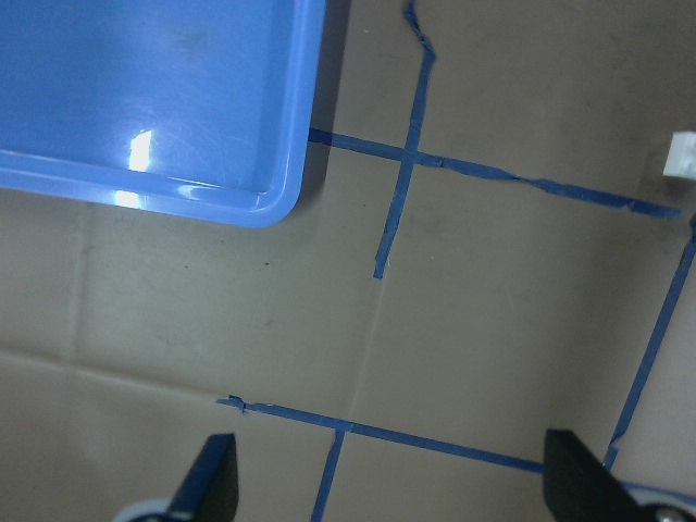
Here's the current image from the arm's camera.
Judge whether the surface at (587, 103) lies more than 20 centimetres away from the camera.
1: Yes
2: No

1

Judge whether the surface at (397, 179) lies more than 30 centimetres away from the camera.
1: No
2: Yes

2

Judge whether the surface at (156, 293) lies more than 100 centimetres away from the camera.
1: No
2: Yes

1

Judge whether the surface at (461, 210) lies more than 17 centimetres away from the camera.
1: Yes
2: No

1

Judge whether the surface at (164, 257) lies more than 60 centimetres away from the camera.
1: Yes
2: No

2

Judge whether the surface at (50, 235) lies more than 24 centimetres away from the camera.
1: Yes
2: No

1

